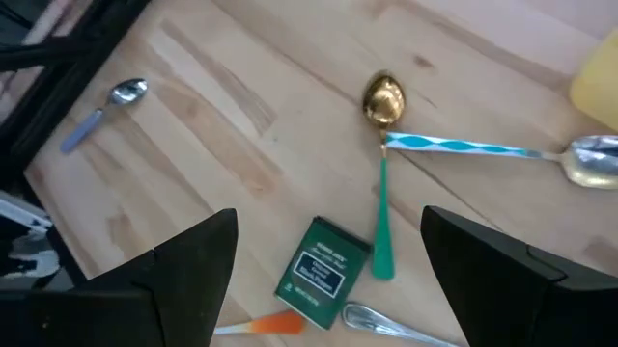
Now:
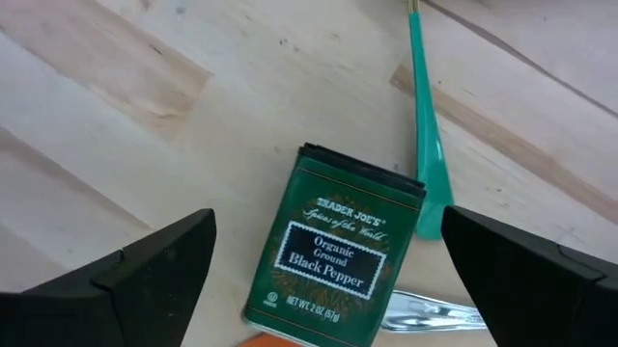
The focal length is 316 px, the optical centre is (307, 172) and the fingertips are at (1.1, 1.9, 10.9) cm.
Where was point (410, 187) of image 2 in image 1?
[362, 245]
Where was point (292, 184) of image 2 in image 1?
[307, 234]
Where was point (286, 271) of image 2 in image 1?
[297, 275]
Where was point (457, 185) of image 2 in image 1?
[398, 250]
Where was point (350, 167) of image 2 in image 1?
[334, 230]
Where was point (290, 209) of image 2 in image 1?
[304, 245]
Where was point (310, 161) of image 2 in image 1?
[316, 224]
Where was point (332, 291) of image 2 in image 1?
[317, 290]
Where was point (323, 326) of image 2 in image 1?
[310, 306]
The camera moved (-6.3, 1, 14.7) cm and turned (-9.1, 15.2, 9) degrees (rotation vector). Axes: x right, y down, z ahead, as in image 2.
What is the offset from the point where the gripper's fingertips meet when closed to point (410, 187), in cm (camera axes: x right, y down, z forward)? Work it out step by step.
Same point in image 1: (362, 245)
Lens distortion: small
With the camera's turn undone = (362, 245) rotated by (9.1, -15.2, -9) degrees = (284, 190)
Disparity in x = 284 - 410 = -126 px
Pixels from centre = 284 - 307 = -23 px
Depth = (focal length · move right - pixels from centre · move ahead) / disparity = (316 · (-6.3) - (-23) · 14.7) / (-126) = (-1990.8 - (-338.1)) / (-126) = -1652.7 / (-126) = 13.1 cm
Right of the camera = (x - centre x) · depth / focal length = (410 - 307) · 13.1 / 316 = 4.3 cm
Down from the camera = (y - centre y) · depth / focal length = (187 - 172) · 13.1 / 316 = 0.6 cm
Offset = (right, down, depth) - fingertips = (4.3, 0.6, 13.1) - (1.1, 1.9, 10.9) = (3.2, -1.3, 2.2) cm
Would closing now pinch that exact spot? no
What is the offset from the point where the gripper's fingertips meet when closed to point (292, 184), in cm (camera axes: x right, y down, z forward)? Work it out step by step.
Same point in image 1: (307, 234)
Lens distortion: small
With the camera's turn undone = (307, 234) rotated by (9.1, -15.2, -9) degrees = (228, 190)
Disparity in x = 228 - 292 = -64 px
Pixels from centre = 228 - 307 = -79 px
Depth = (focal length · move right - pixels from centre · move ahead) / disparity = (316 · (-6.3) - (-79) · 14.7) / (-64) = (-1990.8 - (-1161.3)) / (-64) = -829.5 / (-64) = 13.0 cm
Right of the camera = (x - centre x) · depth / focal length = (292 - 307) · 13.0 / 316 = -0.6 cm
Down from the camera = (y - centre y) · depth / focal length = (184 - 172) · 13.0 / 316 = 0.5 cm
Offset = (right, down, depth) - fingertips = (-0.6, 0.5, 13.0) - (1.1, 1.9, 10.9) = (-1.7, -1.4, 2.1) cm
Would closing now pinch that exact spot? no
